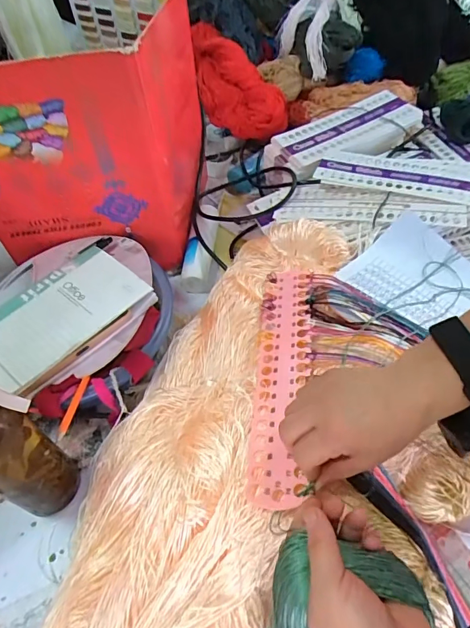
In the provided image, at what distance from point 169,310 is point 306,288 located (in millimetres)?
180

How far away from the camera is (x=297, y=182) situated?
2.295ft

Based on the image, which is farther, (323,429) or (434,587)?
(434,587)

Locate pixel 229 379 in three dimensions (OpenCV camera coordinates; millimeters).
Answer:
(-6, 71, 475)

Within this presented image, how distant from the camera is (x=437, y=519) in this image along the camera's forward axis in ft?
1.293

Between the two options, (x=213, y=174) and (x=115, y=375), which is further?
(x=213, y=174)

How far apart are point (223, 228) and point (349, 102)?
0.363m

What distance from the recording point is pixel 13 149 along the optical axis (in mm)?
512

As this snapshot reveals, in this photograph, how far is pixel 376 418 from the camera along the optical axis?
0.312 m

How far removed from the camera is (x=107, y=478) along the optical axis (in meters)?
0.437

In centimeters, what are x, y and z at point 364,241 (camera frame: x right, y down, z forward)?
(17.6, -9.8, 59.1)

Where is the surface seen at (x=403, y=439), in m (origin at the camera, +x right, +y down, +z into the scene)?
(0.123, 0.091, 0.319)

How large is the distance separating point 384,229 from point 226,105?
48.5 cm

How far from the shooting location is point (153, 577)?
1.204ft

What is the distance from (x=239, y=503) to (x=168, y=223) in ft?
1.361

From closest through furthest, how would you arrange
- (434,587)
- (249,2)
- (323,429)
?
(323,429)
(434,587)
(249,2)

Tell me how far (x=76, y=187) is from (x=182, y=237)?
177mm

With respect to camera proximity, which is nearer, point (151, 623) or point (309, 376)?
point (151, 623)

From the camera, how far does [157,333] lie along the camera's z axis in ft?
1.779

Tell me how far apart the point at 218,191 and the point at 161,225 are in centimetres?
20.6

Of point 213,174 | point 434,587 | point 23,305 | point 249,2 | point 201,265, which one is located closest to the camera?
point 434,587

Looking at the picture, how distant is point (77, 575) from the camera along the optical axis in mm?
388

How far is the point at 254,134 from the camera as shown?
0.861 metres
